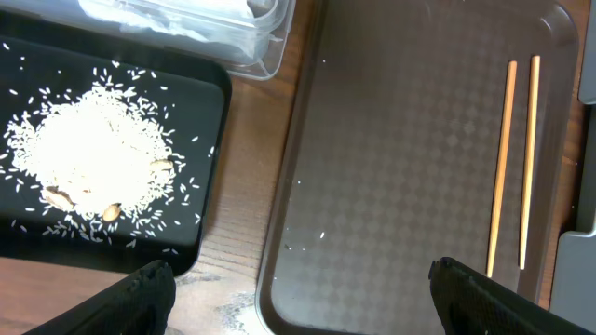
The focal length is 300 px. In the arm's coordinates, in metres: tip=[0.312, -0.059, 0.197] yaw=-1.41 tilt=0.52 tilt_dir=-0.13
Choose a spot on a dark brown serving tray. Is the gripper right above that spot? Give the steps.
Dark brown serving tray: at (384, 200)
Spot straight below the gripper: (264, 210)
Offset right in the picture ~ 0.124 m
Offset up in the picture ~ 0.010 m
Picture right, in the arm's axes = (cos(yaw), sin(yaw)) = (cos(-1.41), sin(-1.41)) = (0.160, -0.987)
Picture up, in the arm's axes = (-sin(yaw), cos(yaw)) = (0.987, 0.160)
Move = offset right * picture right + offset up * picture up = 0.124 * (0.160, -0.987) + 0.010 * (0.987, 0.160) = (0.030, -0.121) m
New position = tip + move = (0.312, -0.059) + (0.030, -0.121) = (0.342, -0.180) m
Distance to move = sqrt(0.030**2 + (-0.121)**2) = 0.125 m
Lined up (within 0.02 m)? 0.125 >= 0.02, so no
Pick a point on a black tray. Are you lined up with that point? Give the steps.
Black tray: at (62, 50)
Spot straight below the gripper: (264, 210)
Offset right in the picture ~ -0.185 m
Offset up in the picture ~ 0.145 m
Picture right, in the arm's axes = (cos(yaw), sin(yaw)) = (cos(-1.41), sin(-1.41)) = (0.160, -0.987)
Picture up, in the arm's axes = (-sin(yaw), cos(yaw)) = (0.987, 0.160)
Move = offset right * picture right + offset up * picture up = -0.185 * (0.160, -0.987) + 0.145 * (0.987, 0.160) = (0.114, 0.206) m
New position = tip + move = (0.312, -0.059) + (0.114, 0.206) = (0.426, 0.147) m
Distance to move = sqrt(0.114**2 + 0.206**2) = 0.235 m
Lined up (within 0.02 m)? 0.235 >= 0.02, so no
